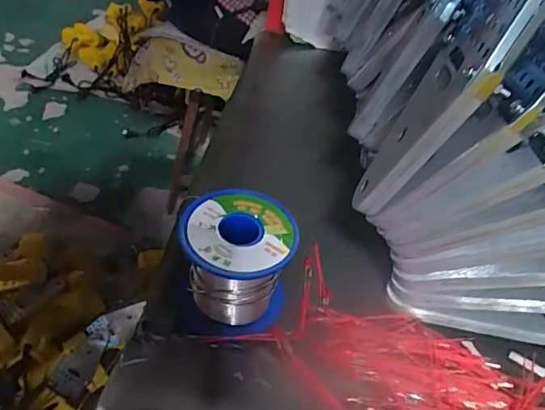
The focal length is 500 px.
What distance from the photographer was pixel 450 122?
230 mm

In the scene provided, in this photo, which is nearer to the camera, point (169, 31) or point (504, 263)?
point (504, 263)

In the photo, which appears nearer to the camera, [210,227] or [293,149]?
[210,227]

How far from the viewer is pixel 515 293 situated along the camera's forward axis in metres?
0.293

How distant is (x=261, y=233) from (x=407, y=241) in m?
0.084

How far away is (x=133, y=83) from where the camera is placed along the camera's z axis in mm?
1172

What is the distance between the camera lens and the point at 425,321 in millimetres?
318

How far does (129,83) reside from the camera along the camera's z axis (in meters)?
1.178

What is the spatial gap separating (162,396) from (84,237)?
45.76 inches

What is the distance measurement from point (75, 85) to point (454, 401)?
2.028m

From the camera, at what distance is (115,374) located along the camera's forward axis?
0.272 m

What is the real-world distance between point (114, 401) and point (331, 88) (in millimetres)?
364

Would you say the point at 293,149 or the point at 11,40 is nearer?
the point at 293,149

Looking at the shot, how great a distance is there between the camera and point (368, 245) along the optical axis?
0.382m

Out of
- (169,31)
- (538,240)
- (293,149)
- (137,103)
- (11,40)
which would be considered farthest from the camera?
(11,40)

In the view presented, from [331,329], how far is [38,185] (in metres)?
1.447

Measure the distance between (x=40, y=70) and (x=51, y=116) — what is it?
33.1cm

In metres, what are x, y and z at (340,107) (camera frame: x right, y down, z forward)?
(0.065, -0.094, 0.483)

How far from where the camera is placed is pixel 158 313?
0.307 meters

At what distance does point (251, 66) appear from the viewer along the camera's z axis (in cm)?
57.8

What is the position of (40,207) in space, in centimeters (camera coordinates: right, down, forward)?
(-65.6, 0.6, 140.7)

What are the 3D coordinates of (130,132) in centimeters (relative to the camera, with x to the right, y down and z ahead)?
(-51.3, -26.2, 180.4)

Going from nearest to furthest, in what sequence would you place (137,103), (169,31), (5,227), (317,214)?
(317,214)
(169,31)
(5,227)
(137,103)
